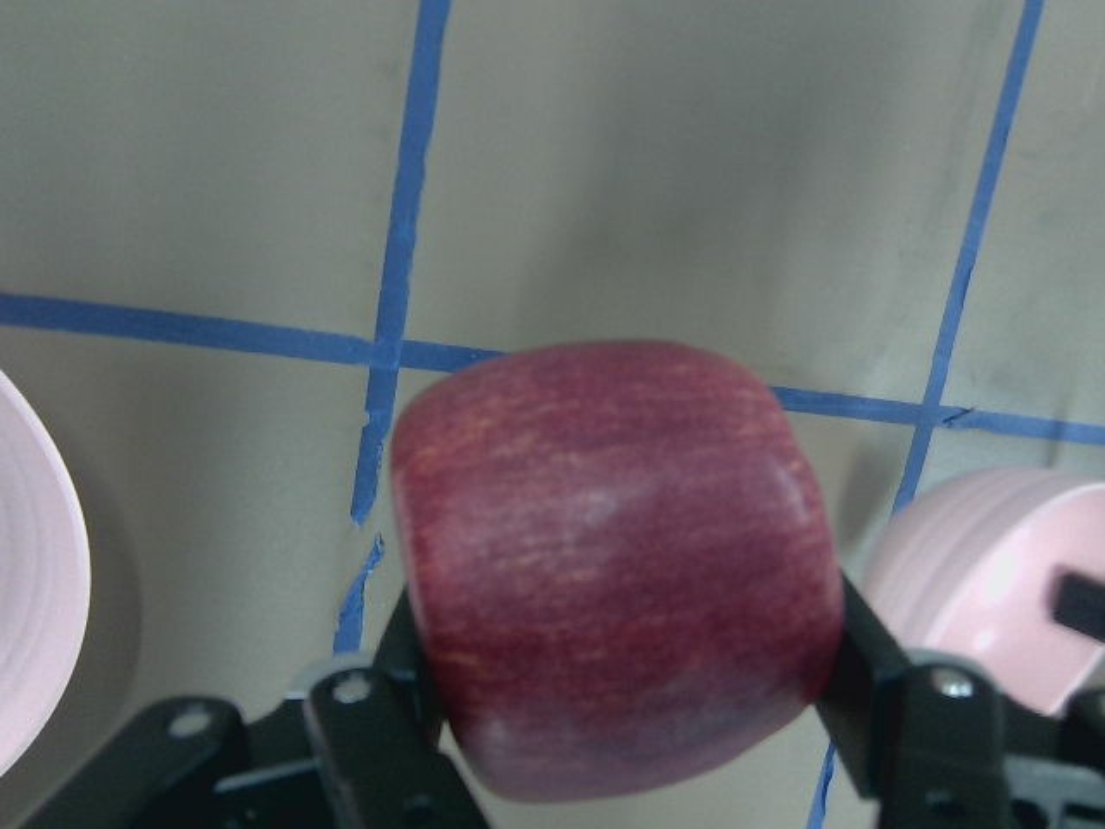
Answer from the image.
(1) Turning the photo upside down by flipping it top to bottom, on which side would the small pink bowl located at x=969, y=565 appear, right or left?
Solution: right
(2) Sweeping your eyes across from the left edge, would the small pink bowl located at x=969, y=565 be seen before or after the midpoint?
Solution: after
